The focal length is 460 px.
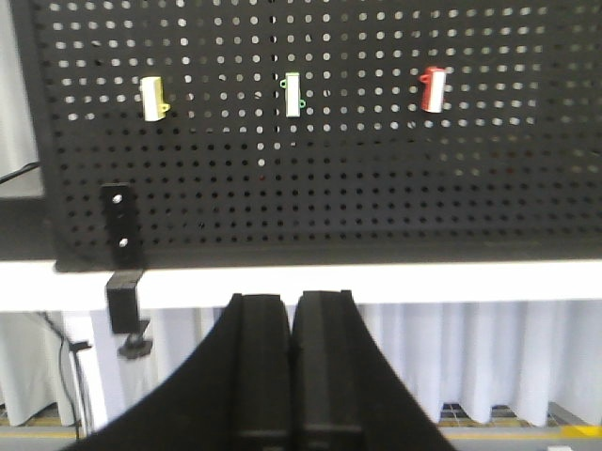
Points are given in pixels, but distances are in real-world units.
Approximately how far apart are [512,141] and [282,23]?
0.787 feet

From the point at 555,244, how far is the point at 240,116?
337 mm

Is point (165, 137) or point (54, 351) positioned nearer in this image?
point (165, 137)

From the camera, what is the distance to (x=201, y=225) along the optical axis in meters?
0.471

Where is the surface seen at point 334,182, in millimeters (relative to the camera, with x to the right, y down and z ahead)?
(42, -22, 451)

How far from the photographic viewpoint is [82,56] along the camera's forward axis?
0.423m

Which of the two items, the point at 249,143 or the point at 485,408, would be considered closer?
the point at 249,143

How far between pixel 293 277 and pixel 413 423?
401 millimetres

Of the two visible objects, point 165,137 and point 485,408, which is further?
point 485,408

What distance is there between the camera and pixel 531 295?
44.9 centimetres

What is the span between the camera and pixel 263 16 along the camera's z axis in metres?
0.410

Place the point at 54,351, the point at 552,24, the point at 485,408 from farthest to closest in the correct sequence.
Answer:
the point at 54,351
the point at 485,408
the point at 552,24

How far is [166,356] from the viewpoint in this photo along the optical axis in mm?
1333

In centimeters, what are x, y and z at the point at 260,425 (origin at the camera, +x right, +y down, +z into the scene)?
(-0.5, 3.5, 7.4)

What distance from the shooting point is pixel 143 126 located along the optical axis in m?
0.439

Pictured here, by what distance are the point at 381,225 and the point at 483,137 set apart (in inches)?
4.95

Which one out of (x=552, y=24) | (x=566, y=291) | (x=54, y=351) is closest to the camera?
(x=552, y=24)

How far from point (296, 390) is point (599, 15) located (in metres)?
0.473

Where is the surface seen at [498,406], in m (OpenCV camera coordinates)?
(0.518, 0.505, 1.172)

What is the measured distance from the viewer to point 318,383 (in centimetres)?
8.3

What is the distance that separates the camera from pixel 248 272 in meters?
0.477

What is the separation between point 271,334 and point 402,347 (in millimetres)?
1169

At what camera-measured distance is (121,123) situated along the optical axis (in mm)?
439
